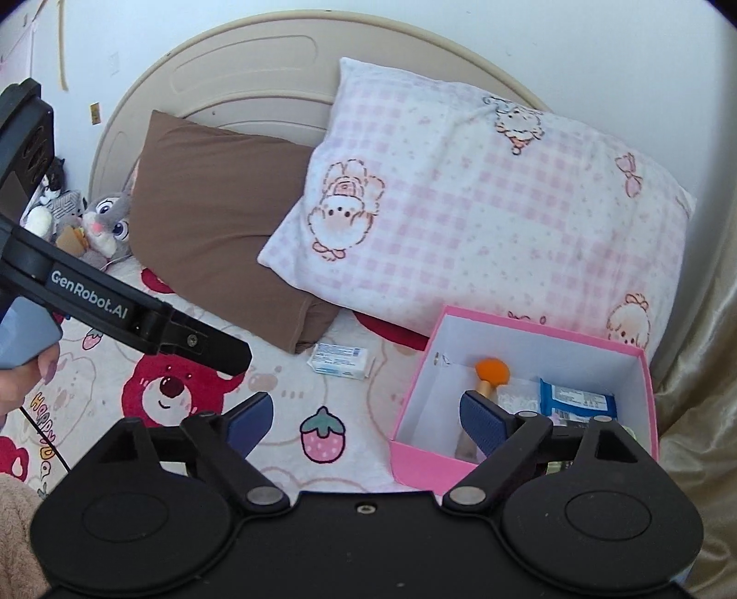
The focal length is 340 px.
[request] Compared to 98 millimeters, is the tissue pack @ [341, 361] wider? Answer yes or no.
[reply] No.
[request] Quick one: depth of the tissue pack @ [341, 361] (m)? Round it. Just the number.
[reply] 0.49
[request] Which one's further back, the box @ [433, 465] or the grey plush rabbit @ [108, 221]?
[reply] grey plush rabbit
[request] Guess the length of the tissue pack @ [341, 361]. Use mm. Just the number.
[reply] 86
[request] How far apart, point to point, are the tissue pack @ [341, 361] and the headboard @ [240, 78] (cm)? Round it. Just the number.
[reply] 62
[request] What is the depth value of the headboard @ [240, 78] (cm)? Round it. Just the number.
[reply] 56
